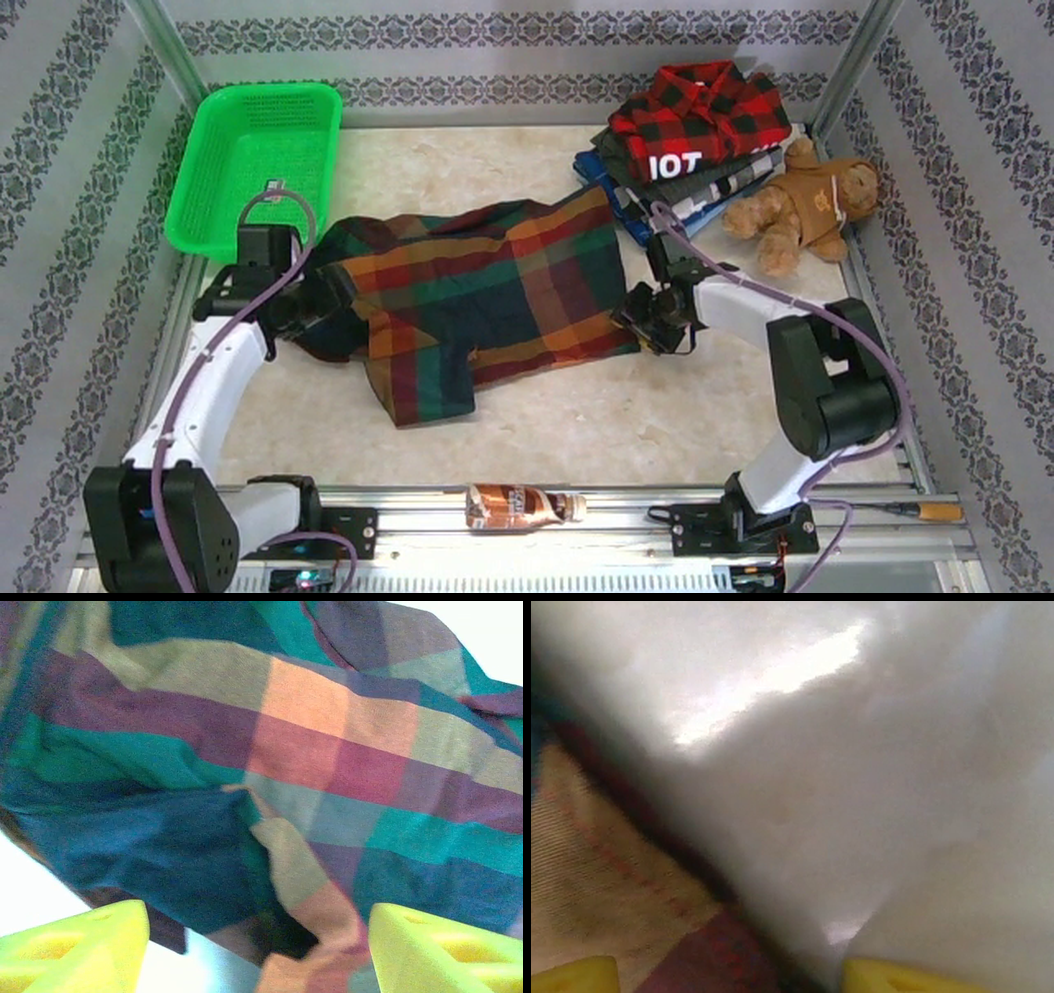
**the move, not forward, that aims the claw at the hem @ x=658, y=864? Report lengths in millimeters.**
Left by 13 mm, up by 17 mm

**how far away is the hem @ x=658, y=864 from the camera in this shot
Report lengths in millimeters.**
Roughly 96 mm

